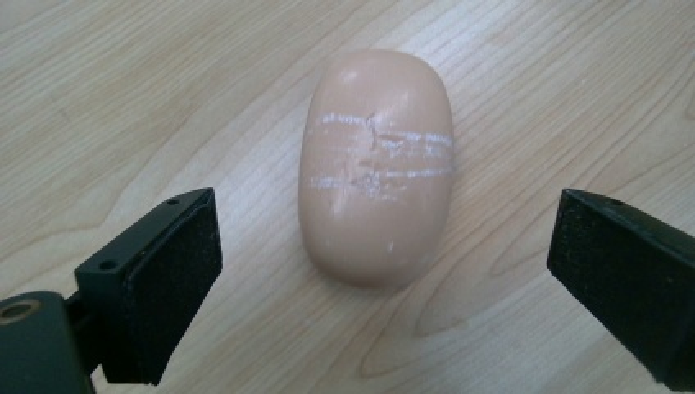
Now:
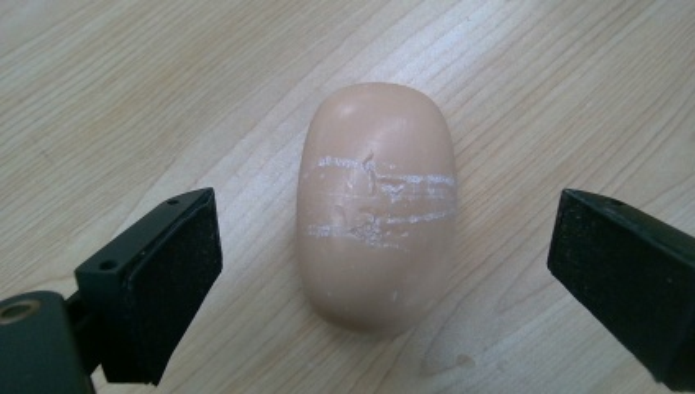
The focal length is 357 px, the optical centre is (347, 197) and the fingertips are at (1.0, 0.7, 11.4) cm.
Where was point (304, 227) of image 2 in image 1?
[306, 180]
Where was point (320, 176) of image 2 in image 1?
[324, 132]
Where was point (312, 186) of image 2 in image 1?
[316, 141]
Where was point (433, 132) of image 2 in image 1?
[433, 94]
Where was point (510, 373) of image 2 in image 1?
[502, 336]
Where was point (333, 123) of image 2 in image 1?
[338, 84]
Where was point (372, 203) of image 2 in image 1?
[372, 158]
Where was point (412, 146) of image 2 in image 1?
[412, 106]
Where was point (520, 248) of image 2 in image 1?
[514, 215]
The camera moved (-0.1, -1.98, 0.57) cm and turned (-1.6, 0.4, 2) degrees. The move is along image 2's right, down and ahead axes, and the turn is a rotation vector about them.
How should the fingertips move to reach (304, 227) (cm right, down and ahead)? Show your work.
Same point in image 1: (306, 180)
Lens distortion: small
Corrected for the turn = (306, 180) rotated by (1.6, -0.4, -2) degrees = (303, 171)
Parallax in y = 171 - 227 = -56 px
Pixels from centre = 171 - 197 = -26 px
Depth = (focal length * move down - pixels from centre * move ahead) / parallax = (357 * (-1.98) - (-26) * 0.57) / (-56) = (-706.86 - (-14.82)) / (-56) = -692.04 / (-56) = 12.4 cm
Right of the camera = (x - centre x) * depth / focal length = (304 - 347) * 12.4 / 357 = -1.5 cm
Down from the camera = (y - centre y) * depth / focal length = (227 - 197) * 12.4 / 357 = 1.0 cm
Offset = (right, down, depth) - fingertips = (-1.5, 1.0, 12.4) - (1.0, 0.7, 11.4) = (-2.5, 0.3, 1.0) cm
Between the fingers? maybe
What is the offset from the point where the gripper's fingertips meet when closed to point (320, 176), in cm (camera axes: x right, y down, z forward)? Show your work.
Same point in image 1: (324, 132)
Lens distortion: small
Corrected for the turn = (324, 132) rotated by (1.6, -0.4, -2) degrees = (319, 123)
Parallax in y = 123 - 176 = -53 px
Pixels from centre = 123 - 197 = -74 px
Depth = (focal length * move down - pixels from centre * move ahead) / parallax = (357 * (-1.98) - (-74) * 0.57) / (-53) = (-706.86 - (-42.18)) / (-53) = -664.68 / (-53) = 12.5 cm
Right of the camera = (x - centre x) * depth / focal length = (320 - 347) * 12.5 / 357 = -0.9 cm
Down from the camera = (y - centre y) * depth / focal length = (176 - 197) * 12.5 / 357 = -0.7 cm
Offset = (right, down, depth) - fingertips = (-0.9, -0.7, 12.5) - (1.0, 0.7, 11.4) = (-1.9, -1.4, 1.1) cm
Between the fingers? no
